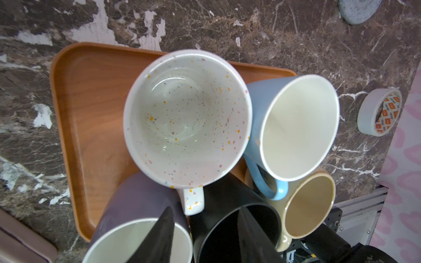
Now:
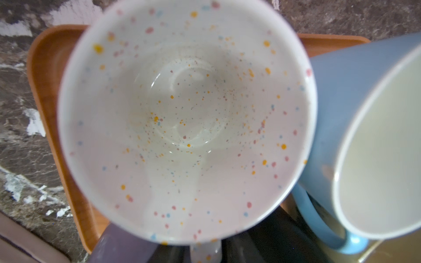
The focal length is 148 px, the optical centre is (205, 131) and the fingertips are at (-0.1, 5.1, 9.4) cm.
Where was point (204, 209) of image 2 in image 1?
[193, 172]
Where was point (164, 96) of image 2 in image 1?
[158, 101]
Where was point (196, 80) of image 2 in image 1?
[182, 90]
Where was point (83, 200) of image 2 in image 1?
[80, 187]
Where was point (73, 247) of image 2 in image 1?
[62, 236]
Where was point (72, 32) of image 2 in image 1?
[91, 48]
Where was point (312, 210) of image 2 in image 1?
[262, 180]
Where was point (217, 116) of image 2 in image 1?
[197, 117]
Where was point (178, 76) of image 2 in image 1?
[170, 87]
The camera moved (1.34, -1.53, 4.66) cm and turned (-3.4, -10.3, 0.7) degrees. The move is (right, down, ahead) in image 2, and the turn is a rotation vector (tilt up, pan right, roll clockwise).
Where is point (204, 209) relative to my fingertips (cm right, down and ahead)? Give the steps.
In image 1: (193, 172)
Lens distortion: small
Without the rotation = (193, 172) rotated by (3.4, 10.3, -0.7) degrees = (220, 163)
Disparity in y = 163 - 209 = -46 px
Pixels from centre = 163 - 131 = 32 px
Depth = (focal length · move down - pixels from centre · move ahead) / disparity = (148 · (-1.53) - 32 · 4.66) / (-46) = (-226.44 - 149.12) / (-46) = -375.56 / (-46) = 8.2 cm
Right of the camera ≈ 0.0 cm
Down from the camera ≈ 4.0 cm
From the fingertips = (right, down, depth) - fingertips = (0.0, 4.0, 8.2) - (-0.1, 5.1, 9.4) = (0.1, -1.1, -1.2) cm
Would closing now pinch that exact spot? maybe
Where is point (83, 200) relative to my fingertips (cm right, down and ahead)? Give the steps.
In image 1: (80, 187)
Lens distortion: small
Without the rotation = (80, 187) rotated by (3.4, 10.3, -0.7) degrees = (122, 172)
Disparity in x = 122 - 83 = 39 px
Pixels from centre = 122 - 205 = -83 px
Depth = (focal length · move right - pixels from centre · move ahead) / disparity = (148 · 1.34 - (-83) · 4.66) / 39 = (198.32 - (-386.78)) / 39 = 585.1 / 39 = 15.0 cm
Right of the camera ≈ -12.4 cm
Down from the camera ≈ 6.6 cm
From the fingertips = (right, down, depth) - fingertips = (-12.4, 6.6, 15.0) - (-0.1, 5.1, 9.4) = (-12.3, 1.5, 5.6) cm
Would closing now pinch that exact spot? no
